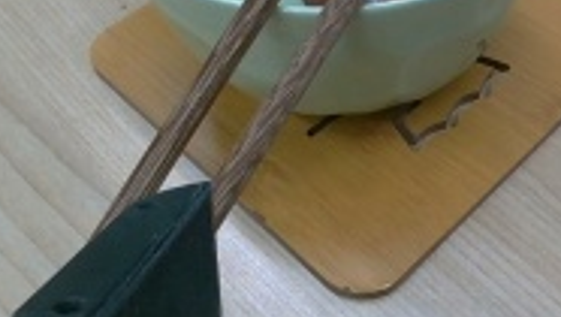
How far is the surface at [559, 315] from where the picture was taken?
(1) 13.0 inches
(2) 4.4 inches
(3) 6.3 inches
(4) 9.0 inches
3
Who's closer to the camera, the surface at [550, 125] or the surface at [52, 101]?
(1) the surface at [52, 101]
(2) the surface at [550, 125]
2
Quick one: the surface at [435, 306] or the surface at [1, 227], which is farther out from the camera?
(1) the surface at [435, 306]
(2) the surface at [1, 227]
2
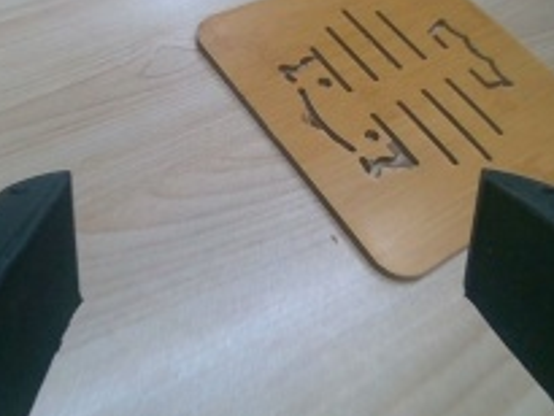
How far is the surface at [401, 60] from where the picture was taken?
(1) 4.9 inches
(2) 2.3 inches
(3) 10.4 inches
3
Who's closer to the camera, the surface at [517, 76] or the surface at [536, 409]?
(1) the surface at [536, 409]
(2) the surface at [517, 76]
1
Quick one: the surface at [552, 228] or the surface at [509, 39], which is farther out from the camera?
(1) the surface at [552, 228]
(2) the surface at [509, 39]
2
